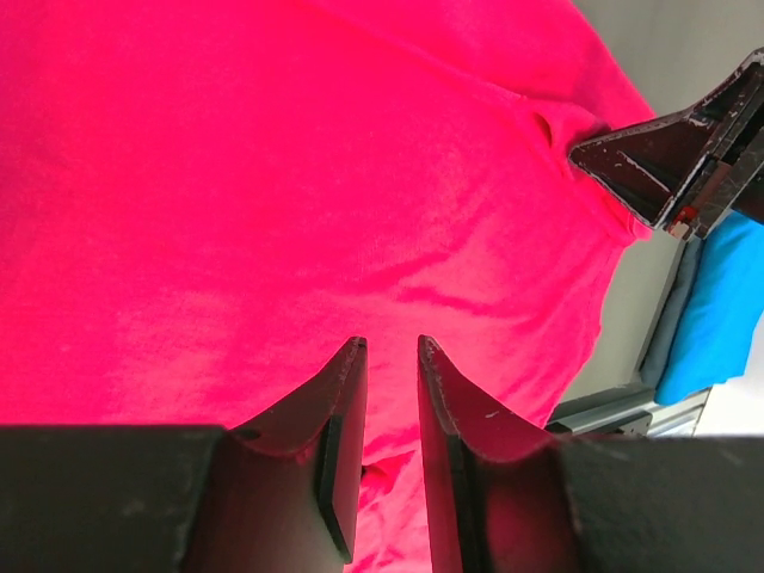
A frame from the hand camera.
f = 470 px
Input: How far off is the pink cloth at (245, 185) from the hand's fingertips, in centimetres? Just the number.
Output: 11.6
